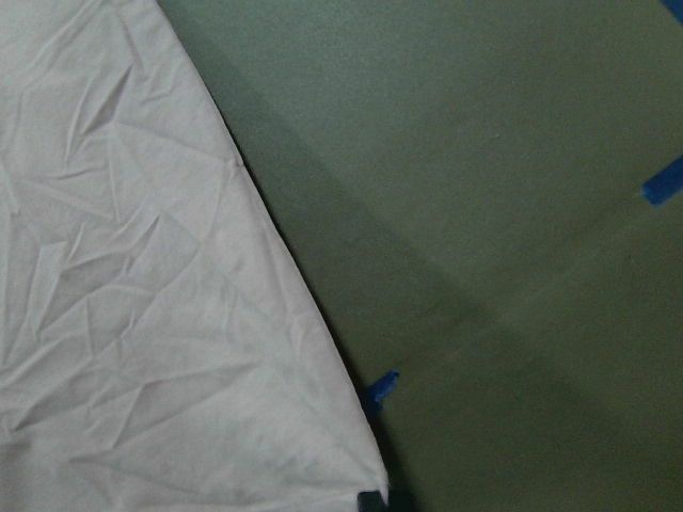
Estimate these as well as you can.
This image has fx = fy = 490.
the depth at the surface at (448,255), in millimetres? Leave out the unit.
204

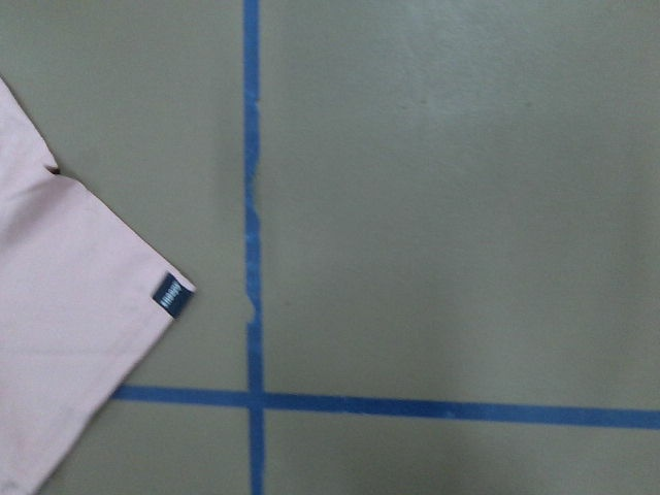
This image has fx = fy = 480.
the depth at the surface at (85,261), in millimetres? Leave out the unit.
304

